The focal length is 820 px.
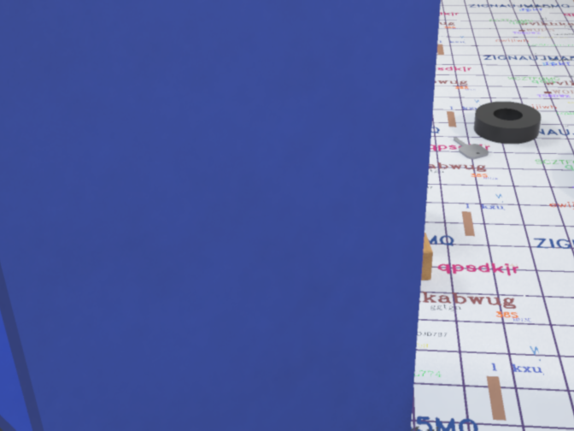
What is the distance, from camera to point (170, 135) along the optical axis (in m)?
0.27

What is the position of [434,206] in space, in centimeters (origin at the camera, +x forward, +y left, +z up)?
(78.8, -14.1, 0.9)

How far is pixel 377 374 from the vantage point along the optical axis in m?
0.43

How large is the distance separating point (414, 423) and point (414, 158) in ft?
0.78

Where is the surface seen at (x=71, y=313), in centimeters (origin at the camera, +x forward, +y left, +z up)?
(26.4, 6.9, -3.1)

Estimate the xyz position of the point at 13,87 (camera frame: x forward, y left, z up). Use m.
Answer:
(0.221, 0.074, 0.034)

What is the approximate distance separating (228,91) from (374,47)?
0.262 ft

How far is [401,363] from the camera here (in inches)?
17.74

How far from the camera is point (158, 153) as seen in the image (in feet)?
0.88

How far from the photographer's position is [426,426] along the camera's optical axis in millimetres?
550

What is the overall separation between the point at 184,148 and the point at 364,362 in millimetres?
189

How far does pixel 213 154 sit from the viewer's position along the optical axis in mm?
286

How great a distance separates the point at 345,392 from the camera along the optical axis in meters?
0.42

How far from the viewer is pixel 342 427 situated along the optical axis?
42.7 cm

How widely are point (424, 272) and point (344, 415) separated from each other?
0.909ft

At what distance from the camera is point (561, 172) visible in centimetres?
83.7

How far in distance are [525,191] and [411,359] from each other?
0.40m
